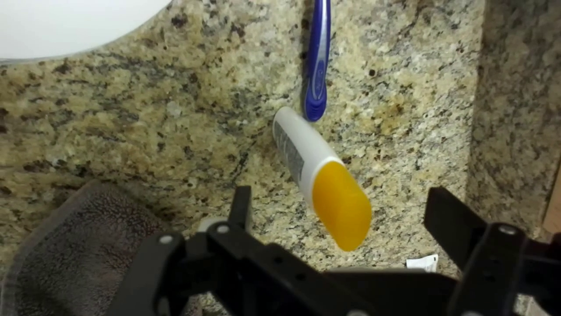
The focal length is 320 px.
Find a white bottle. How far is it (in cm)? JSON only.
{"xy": [335, 198], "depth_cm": 15.0}
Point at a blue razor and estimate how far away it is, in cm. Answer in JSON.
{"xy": [318, 51], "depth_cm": 19.9}
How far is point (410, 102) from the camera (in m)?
0.265
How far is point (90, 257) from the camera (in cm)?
23.3
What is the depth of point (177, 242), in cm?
10.6
